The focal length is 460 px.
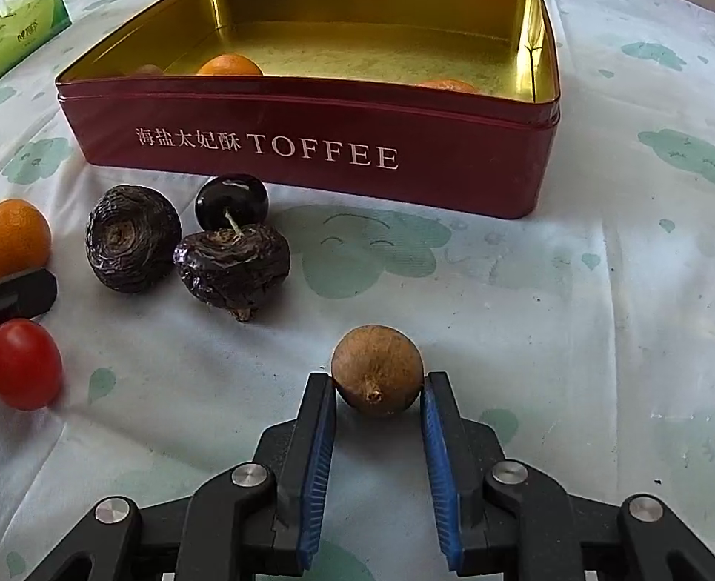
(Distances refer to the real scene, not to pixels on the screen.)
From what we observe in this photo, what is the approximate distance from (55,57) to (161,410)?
40.9 cm

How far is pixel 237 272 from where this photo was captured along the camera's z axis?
130 mm

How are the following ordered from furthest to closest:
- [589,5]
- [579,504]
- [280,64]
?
[589,5], [280,64], [579,504]

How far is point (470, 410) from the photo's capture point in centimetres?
12.6

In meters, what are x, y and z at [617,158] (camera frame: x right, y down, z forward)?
(0.126, -0.063, 0.189)

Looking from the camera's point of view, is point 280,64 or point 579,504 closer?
point 579,504

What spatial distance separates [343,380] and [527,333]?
0.207 feet

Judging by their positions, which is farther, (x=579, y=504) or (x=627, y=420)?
(x=627, y=420)

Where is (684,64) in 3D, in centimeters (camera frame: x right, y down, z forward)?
(26.0, -17.9, 26.2)

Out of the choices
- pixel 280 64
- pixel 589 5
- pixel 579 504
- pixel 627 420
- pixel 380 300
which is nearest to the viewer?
pixel 579 504

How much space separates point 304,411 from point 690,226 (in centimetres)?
17.8

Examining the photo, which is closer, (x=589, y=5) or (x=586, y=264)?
(x=586, y=264)

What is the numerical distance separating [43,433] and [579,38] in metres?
0.395

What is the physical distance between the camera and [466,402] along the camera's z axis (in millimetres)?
127

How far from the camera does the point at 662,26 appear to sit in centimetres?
31.2

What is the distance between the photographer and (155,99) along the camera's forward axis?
166 mm

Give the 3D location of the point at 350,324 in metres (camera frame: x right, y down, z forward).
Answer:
(-0.002, 0.011, 0.146)

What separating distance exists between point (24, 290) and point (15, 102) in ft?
0.874

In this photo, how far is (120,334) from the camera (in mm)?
147

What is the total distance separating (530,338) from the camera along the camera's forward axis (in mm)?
138

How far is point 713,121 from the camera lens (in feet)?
0.696

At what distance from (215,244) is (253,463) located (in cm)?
7.5

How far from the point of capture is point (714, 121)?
0.212 metres
